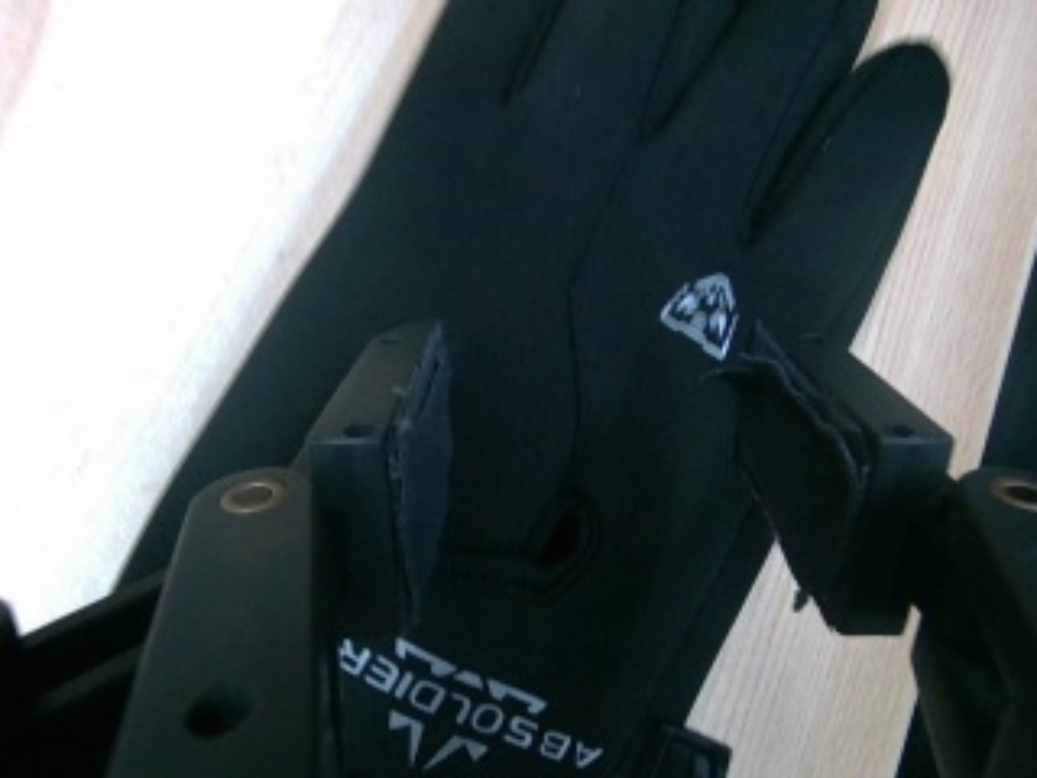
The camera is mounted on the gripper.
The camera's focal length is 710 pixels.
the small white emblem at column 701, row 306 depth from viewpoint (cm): 14.0
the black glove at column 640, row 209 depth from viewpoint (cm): 14.6
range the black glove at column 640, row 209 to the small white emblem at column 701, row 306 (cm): 2.4
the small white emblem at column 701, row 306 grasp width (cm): 1.4
